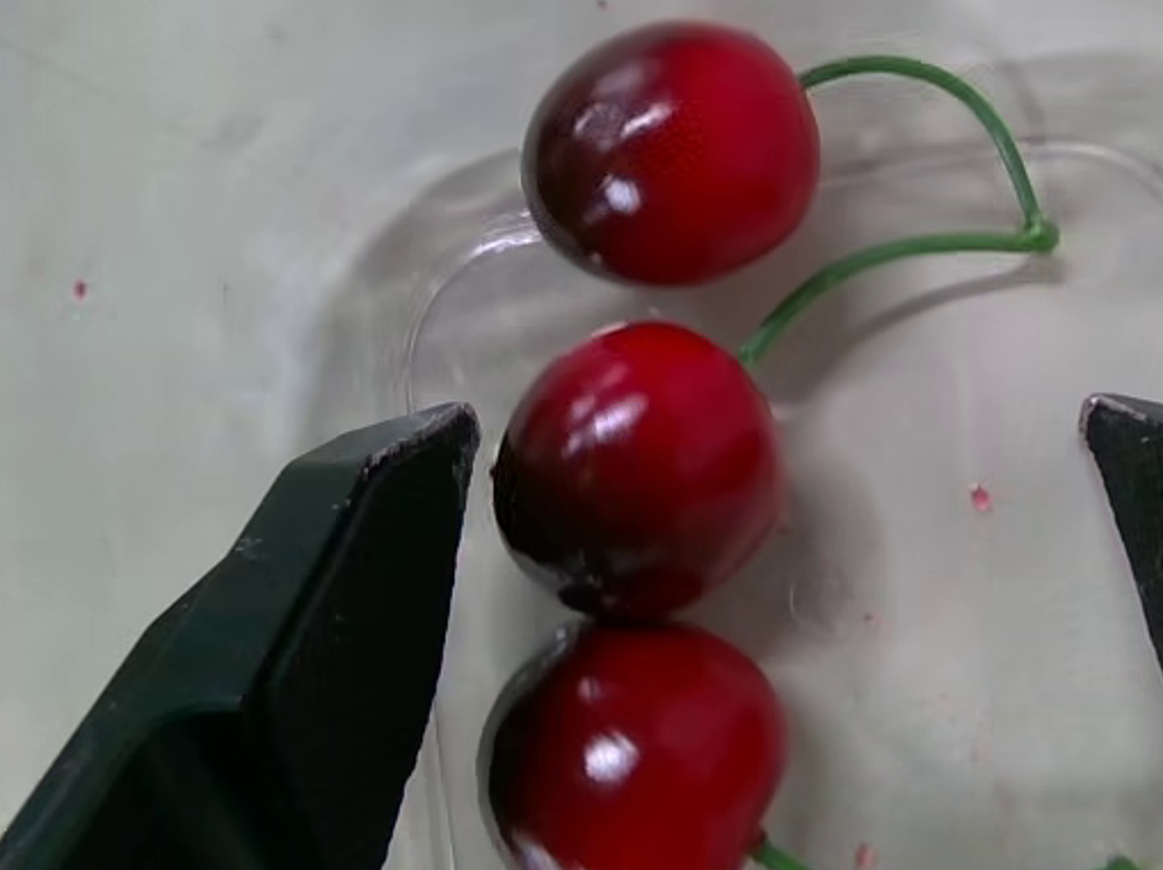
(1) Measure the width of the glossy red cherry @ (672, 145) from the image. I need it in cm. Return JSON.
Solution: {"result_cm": 3.2}
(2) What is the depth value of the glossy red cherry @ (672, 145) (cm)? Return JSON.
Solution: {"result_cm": 9.0}
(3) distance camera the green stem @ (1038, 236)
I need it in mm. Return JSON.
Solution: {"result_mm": 104}
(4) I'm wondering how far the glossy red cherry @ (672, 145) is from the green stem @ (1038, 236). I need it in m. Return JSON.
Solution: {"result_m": 0.045}
